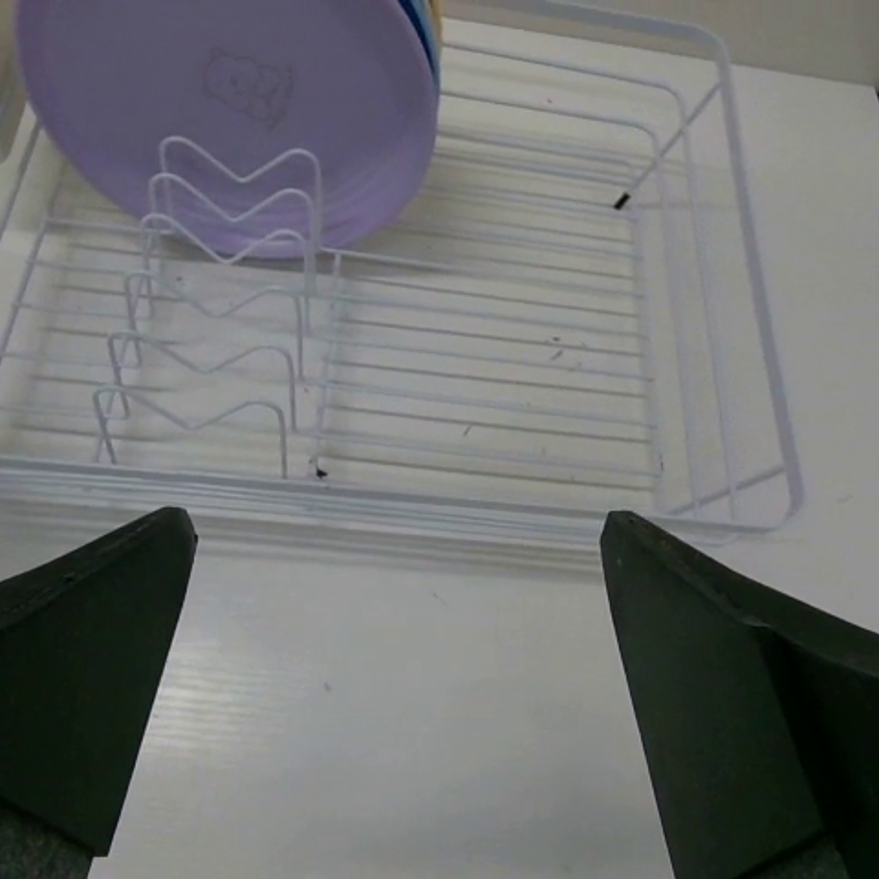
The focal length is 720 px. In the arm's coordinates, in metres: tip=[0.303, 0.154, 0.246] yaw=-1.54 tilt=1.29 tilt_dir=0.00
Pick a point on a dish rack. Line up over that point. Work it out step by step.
Dish rack: pixel (542, 356)
Going straight down, the gripper lands at: (365, 661)
Error right in the picture: about 0.105 m
Error up in the picture: about 0.184 m
Picture right, in the arm's axes = (cos(yaw), sin(yaw)) = (cos(-1.54), sin(-1.54)) = (0.031, -1.000)
Picture up, in the arm's axes = (-sin(yaw), cos(yaw)) = (1.000, 0.031)
Move = error right * picture right + error up * picture up = 0.105 * (0.031, -1.000) + 0.184 * (1.000, 0.031) = (0.187, -0.099) m
Target = tip + move = (0.303, 0.154) + (0.187, -0.099) = (0.490, 0.055) m
Distance to move = sqrt(0.187^2 + (-0.099)^2) = 0.212 m
Lined up before moving (within 0.02 m)? 0.212 >= 0.02, so no
